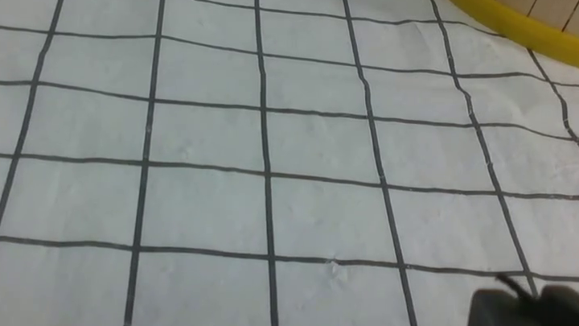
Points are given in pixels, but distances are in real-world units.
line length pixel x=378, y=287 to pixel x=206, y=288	6cm
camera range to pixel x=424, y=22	38cm
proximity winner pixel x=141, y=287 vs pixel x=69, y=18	pixel x=141, y=287
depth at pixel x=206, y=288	24cm
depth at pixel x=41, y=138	27cm
